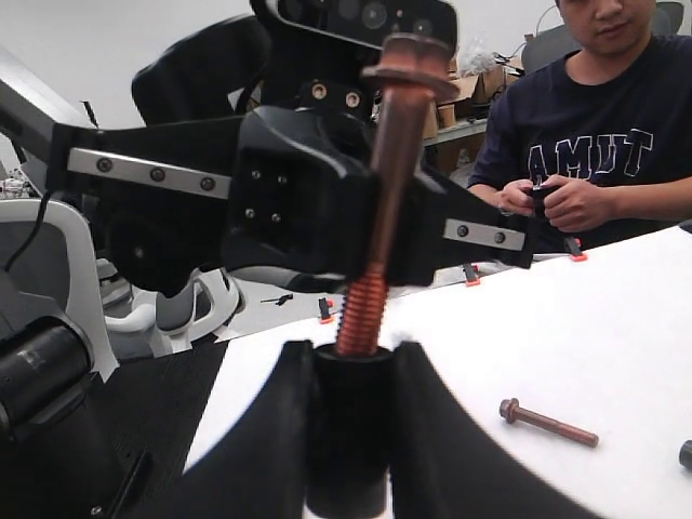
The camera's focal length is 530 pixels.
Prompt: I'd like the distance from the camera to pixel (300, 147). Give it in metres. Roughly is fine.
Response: 0.12 m

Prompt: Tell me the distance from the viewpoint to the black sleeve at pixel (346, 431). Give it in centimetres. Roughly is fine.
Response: 10 cm

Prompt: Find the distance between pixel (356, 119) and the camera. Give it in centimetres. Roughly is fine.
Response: 14 cm

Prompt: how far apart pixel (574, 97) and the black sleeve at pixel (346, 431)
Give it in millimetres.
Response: 945 mm

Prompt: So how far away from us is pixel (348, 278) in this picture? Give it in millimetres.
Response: 106 mm

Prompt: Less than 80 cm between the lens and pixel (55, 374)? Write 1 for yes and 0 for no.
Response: 1

